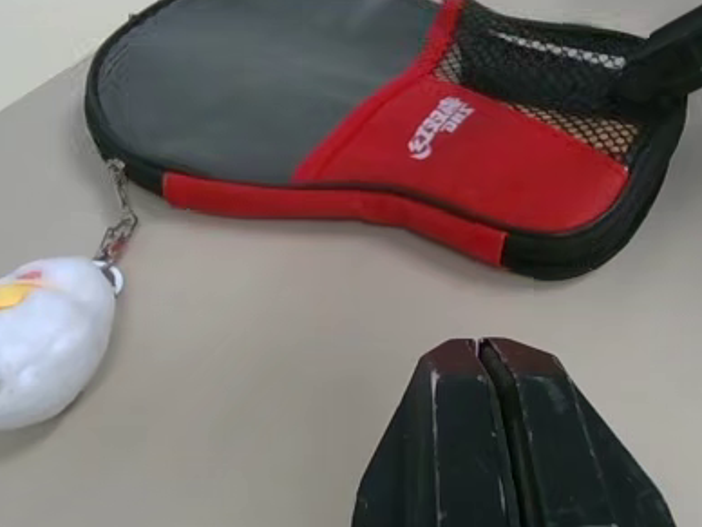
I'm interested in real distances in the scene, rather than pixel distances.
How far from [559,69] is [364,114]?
0.083 meters

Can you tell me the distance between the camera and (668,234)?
0.257 metres

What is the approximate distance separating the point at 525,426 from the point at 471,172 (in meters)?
0.210

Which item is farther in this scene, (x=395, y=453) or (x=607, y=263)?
(x=607, y=263)

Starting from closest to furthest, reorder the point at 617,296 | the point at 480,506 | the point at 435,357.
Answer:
the point at 480,506
the point at 435,357
the point at 617,296

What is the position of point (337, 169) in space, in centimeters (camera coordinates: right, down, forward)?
(-0.5, -3.7, 28.5)

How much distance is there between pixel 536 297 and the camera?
0.245 m

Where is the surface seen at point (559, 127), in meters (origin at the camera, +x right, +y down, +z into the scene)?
(0.083, -0.054, 0.279)

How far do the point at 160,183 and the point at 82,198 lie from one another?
0.038m

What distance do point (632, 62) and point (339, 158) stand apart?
0.119 metres

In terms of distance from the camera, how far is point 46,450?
232 mm

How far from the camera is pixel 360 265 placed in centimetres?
26.6

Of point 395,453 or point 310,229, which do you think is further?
point 310,229

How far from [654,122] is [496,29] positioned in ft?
0.275

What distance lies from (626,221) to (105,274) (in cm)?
19.3

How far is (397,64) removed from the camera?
1.068ft

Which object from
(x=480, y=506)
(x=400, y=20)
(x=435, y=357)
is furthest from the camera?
(x=400, y=20)

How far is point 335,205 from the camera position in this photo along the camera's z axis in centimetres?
27.8

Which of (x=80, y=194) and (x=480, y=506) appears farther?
(x=80, y=194)

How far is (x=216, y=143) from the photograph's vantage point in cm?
30.7

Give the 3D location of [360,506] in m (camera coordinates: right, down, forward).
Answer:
(0.001, 0.023, 0.068)

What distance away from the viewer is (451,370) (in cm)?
7.8

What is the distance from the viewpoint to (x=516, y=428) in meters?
0.069
